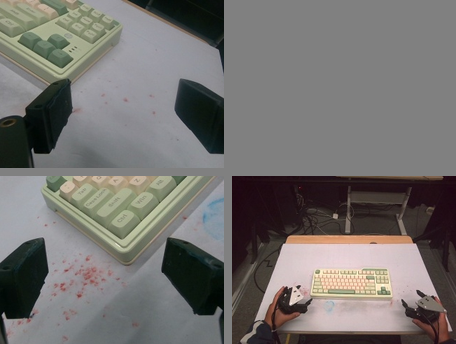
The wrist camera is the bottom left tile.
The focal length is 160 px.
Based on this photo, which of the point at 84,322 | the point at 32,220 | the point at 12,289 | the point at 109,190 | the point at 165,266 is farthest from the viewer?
the point at 32,220

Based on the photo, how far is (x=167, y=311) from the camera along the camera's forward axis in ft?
0.387

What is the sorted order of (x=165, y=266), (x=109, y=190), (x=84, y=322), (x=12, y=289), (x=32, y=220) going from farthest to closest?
(x=32, y=220), (x=109, y=190), (x=84, y=322), (x=165, y=266), (x=12, y=289)

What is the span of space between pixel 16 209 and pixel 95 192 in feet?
0.481

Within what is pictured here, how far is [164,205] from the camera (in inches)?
5.35

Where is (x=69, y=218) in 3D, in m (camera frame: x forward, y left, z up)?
(0.169, 0.046, 0.045)

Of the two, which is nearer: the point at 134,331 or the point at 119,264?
the point at 134,331

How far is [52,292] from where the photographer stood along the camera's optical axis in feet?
0.481

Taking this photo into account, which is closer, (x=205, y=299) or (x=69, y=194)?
(x=205, y=299)

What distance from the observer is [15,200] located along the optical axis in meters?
0.240

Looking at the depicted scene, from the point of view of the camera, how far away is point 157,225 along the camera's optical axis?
0.447 feet

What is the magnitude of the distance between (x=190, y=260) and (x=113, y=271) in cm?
7.0

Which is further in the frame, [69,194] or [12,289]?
[69,194]

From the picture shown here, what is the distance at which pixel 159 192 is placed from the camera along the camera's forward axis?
136mm

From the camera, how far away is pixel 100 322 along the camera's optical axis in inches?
4.90

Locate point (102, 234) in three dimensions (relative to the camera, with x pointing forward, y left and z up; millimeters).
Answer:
(138, 9, 22)

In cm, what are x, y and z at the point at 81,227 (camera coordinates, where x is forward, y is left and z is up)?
(15.8, 3.1, 3.3)

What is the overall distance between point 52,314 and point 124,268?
0.075 metres

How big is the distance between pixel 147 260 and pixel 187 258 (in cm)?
5.4

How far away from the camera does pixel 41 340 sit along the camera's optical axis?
0.419 feet

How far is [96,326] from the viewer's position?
0.406 feet

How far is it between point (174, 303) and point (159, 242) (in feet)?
0.175
